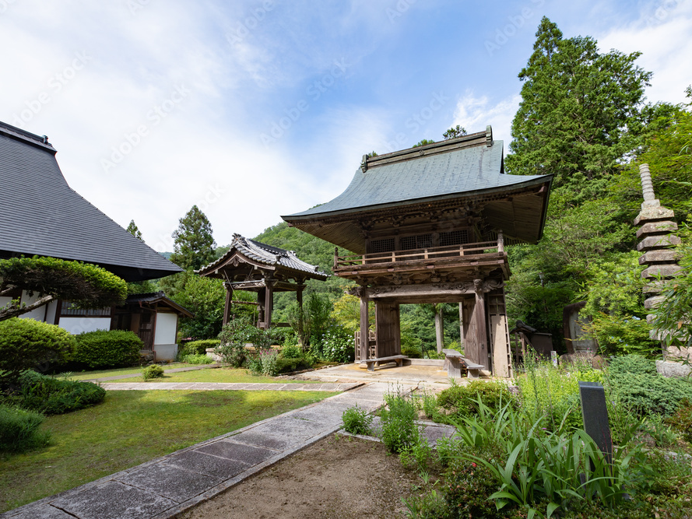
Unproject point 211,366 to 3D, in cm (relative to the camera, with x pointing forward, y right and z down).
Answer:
(1332, -538, 428)

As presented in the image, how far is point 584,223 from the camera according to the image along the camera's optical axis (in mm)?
13824

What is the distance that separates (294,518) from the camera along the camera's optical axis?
258cm

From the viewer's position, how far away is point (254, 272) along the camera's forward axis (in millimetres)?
14687

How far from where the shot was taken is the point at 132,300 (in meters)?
15.2

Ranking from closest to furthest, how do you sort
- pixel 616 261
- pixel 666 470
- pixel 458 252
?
1. pixel 666 470
2. pixel 458 252
3. pixel 616 261

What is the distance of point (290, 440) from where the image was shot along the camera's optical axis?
437 cm

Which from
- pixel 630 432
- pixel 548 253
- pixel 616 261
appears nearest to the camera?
pixel 630 432

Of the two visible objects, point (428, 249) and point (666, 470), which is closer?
point (666, 470)

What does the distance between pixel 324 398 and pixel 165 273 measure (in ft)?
32.7

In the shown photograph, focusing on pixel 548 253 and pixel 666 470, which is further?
pixel 548 253

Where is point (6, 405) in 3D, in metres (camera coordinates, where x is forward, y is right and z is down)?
(5.08, -5.13, 2.22)

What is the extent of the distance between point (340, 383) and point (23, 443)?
20.4 feet

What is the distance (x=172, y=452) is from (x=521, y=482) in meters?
3.79

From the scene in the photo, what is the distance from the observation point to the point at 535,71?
78.4 feet

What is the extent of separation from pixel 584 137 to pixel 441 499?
2563cm

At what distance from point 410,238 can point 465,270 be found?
246 cm

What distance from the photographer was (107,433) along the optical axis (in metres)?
4.89

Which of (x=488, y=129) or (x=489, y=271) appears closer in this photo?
(x=489, y=271)

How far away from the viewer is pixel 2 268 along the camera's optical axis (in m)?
4.00

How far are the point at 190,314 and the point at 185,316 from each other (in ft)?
2.51

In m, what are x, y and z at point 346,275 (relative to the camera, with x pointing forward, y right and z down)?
(11.74, 0.03, 0.56)

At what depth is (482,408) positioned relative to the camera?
135 inches
